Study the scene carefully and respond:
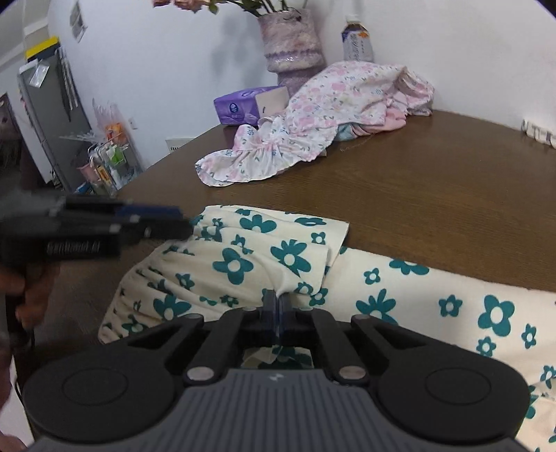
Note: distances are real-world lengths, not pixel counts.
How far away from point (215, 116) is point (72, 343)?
90.2cm

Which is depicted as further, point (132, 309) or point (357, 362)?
point (132, 309)

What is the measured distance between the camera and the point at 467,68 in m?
0.340

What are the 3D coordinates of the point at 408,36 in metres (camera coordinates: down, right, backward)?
(-0.420, 0.275, -0.376)

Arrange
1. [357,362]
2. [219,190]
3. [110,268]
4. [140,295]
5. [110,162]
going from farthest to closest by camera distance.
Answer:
[110,162], [219,190], [110,268], [140,295], [357,362]

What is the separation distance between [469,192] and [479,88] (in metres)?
0.356

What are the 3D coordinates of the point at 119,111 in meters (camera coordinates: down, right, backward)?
(-0.811, -1.037, -1.331)

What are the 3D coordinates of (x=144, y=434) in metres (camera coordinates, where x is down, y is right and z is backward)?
(0.037, -0.025, -0.033)

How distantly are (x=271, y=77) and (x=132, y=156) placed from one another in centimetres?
132.5

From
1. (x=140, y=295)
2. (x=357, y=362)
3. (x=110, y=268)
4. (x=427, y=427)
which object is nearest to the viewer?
(x=427, y=427)

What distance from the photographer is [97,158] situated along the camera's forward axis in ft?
4.617

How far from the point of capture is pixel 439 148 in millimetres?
301

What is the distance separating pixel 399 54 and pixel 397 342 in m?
0.593

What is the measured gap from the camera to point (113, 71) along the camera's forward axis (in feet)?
3.596

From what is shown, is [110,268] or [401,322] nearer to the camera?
[401,322]

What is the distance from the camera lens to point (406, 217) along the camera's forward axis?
0.709 feet

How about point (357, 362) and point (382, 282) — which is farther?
point (382, 282)

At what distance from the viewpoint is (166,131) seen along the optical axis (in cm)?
115.5

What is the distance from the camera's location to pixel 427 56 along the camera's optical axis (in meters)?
0.381

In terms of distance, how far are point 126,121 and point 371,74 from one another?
157.6 centimetres

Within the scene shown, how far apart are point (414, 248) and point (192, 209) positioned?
0.245m

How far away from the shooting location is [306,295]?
0.540ft

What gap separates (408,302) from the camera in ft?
0.465
